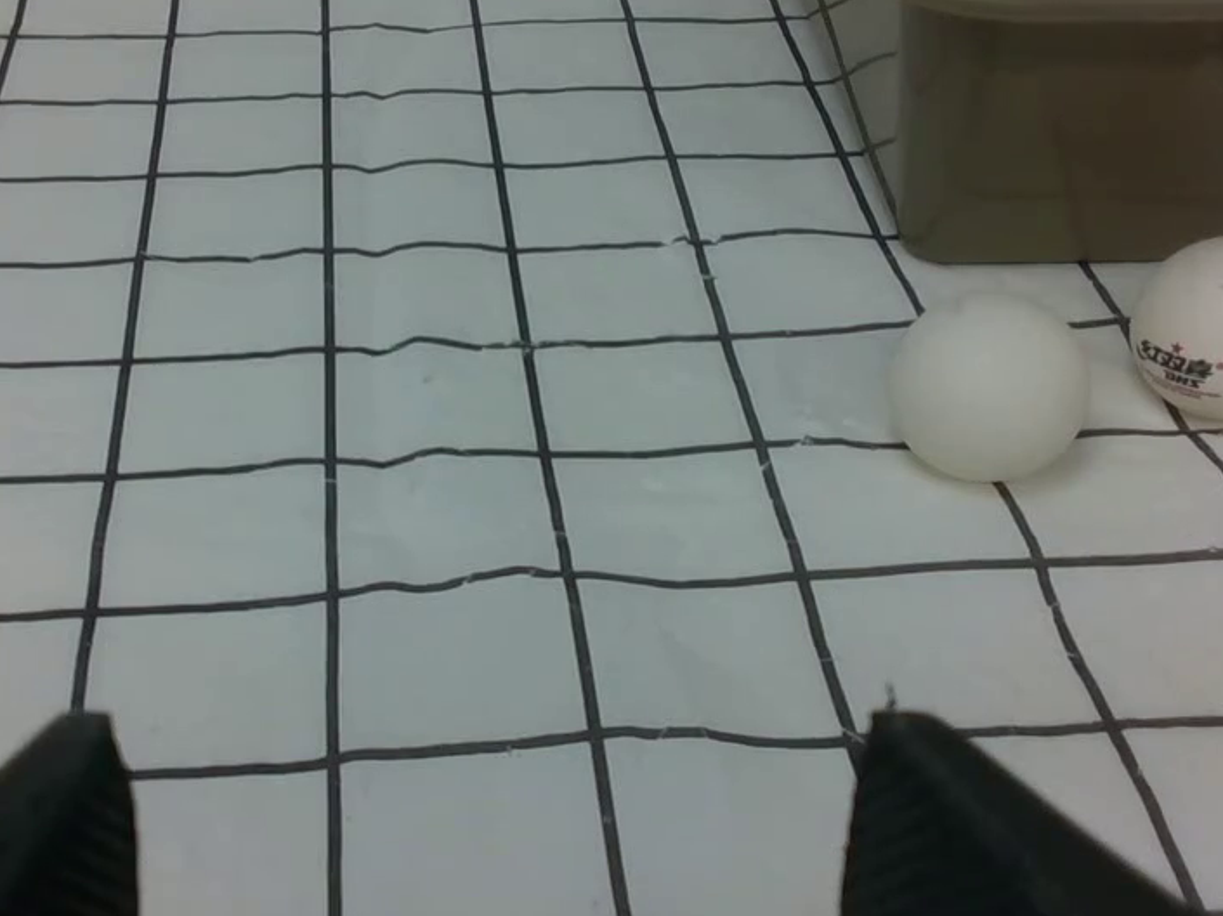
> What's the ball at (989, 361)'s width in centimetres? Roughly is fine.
4 centimeters
